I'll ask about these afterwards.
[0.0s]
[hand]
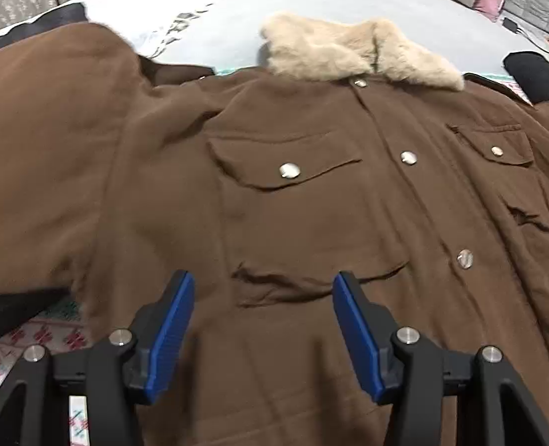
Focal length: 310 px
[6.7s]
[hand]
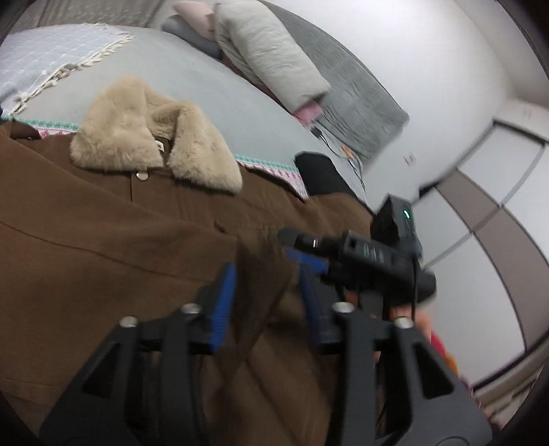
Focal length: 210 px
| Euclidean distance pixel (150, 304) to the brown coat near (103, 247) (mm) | 55 |
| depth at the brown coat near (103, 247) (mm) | 120 |
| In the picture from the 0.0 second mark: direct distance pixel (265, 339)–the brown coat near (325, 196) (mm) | 102 |
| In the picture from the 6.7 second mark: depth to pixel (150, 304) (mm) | 131 |
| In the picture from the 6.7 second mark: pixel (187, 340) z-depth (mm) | 64 |
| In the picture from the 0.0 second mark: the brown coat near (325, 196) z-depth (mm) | 205 |
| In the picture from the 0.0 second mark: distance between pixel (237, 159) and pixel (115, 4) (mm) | 688 |
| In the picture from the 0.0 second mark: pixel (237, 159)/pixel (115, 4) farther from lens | pixel (115, 4) |
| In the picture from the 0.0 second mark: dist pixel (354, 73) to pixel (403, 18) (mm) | 429 |
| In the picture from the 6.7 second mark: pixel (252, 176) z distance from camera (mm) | 312 |
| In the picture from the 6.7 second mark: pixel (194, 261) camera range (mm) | 174 |
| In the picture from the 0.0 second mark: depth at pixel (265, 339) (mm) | 154 |
